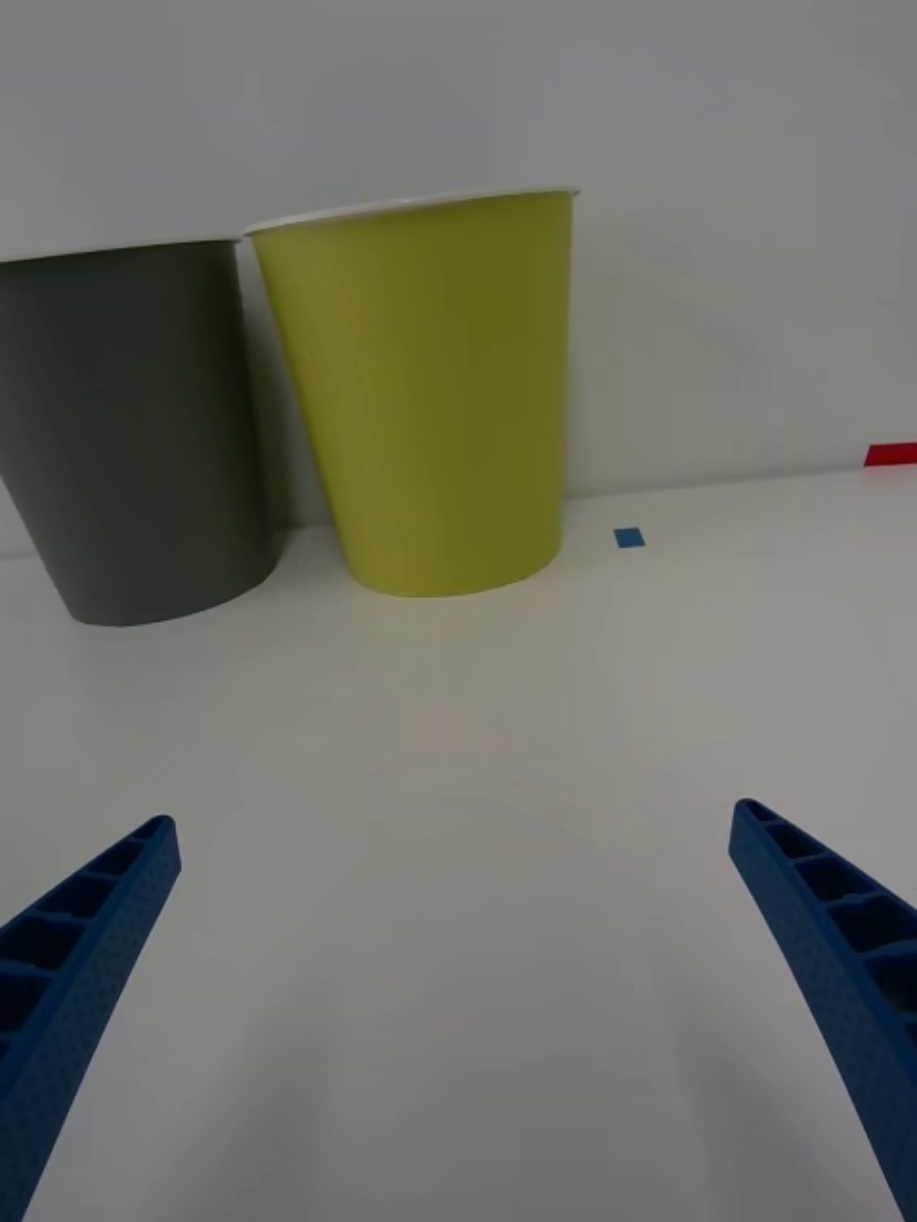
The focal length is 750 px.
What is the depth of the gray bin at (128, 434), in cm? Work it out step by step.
Real size ≈ 22.7 cm
Edge pixels: (103, 251), (152, 620)
Size in pixels = √((152 − 103)² + (620 − 251)²) = 372 px
Depth = focal length × real size / size in pixels = 750 × 22.7 / 372 = 45.8 cm
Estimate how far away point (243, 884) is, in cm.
28.0
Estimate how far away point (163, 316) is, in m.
0.432
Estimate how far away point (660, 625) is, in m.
0.425
